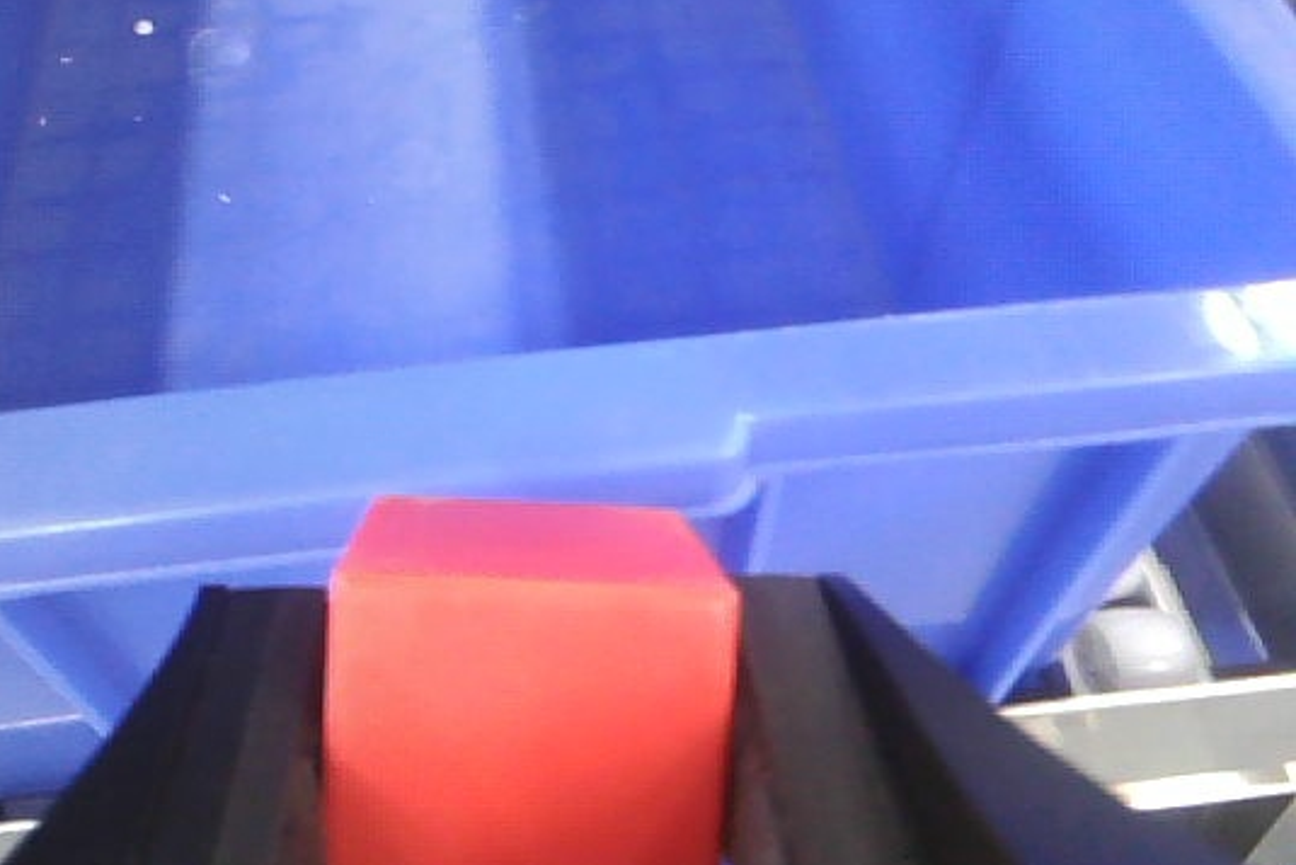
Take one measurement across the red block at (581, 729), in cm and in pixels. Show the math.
Real size ~ 3.2 cm
Edge pixels: (325, 729), (727, 729)
Apparent size = 727 - 325 = 402 px
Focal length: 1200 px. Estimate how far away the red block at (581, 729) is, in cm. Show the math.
Distance = focal length * real size / apparent size = 1200 * 3.2 / 402 = 9.6 cm
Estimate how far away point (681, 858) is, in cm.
9.9
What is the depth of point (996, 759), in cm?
8.0
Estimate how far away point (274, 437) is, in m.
0.18
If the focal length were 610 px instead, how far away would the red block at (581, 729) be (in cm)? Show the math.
Distance = focal length * real size / apparent size = 610 * 3.2 / 402 = 4.9 cm
